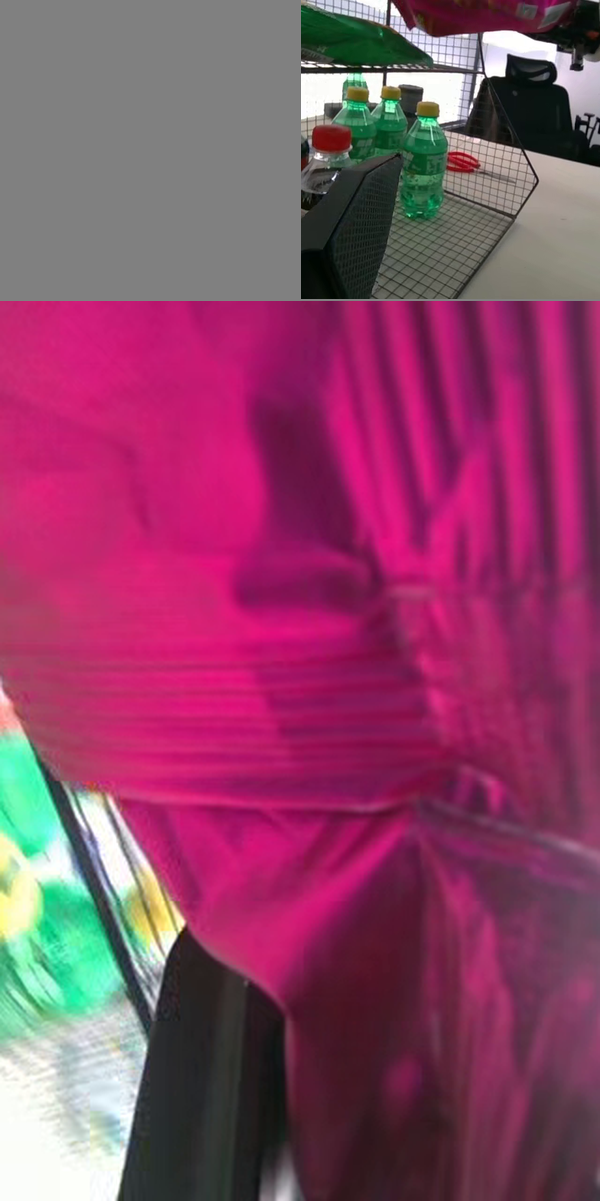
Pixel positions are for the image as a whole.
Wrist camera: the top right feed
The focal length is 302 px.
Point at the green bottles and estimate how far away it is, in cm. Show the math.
Location: (418, 165)
Endpoints: (421, 218), (427, 101)
Size in the image = sqrt((427 - 421)^2 + (218 - 101)^2) = 117 px
Real size: about 15.7 cm
Distance from the camera = focal length * real size / size in the image = 302 * 15.7 / 117 = 40.5 cm
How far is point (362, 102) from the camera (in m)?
0.391
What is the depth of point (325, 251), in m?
0.056
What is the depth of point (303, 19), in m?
0.162
